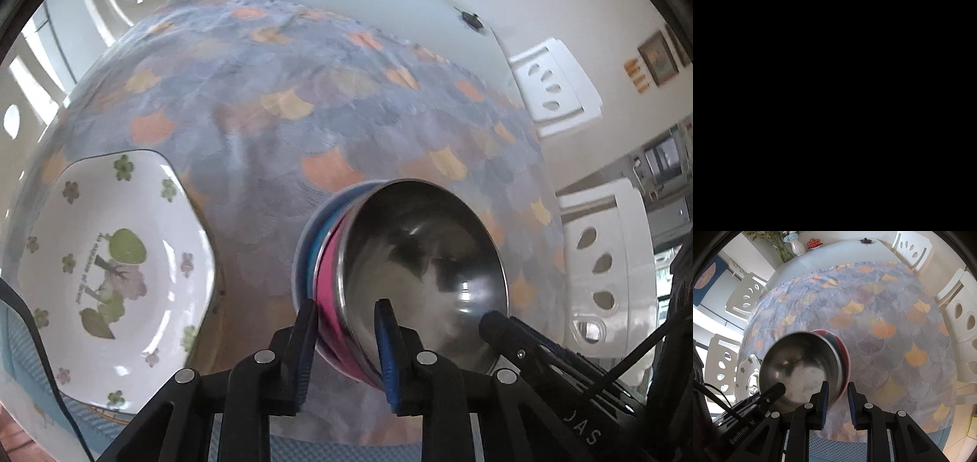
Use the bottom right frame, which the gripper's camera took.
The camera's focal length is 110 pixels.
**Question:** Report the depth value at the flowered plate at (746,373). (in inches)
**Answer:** Roughly 10.1 in

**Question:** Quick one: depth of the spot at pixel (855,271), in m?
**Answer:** Roughly 0.288 m

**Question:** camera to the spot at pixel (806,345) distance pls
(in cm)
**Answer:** Roughly 14.5 cm

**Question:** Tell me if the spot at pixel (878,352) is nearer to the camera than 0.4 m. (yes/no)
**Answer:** Yes

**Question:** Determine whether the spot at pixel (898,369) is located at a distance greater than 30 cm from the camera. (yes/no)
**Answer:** No

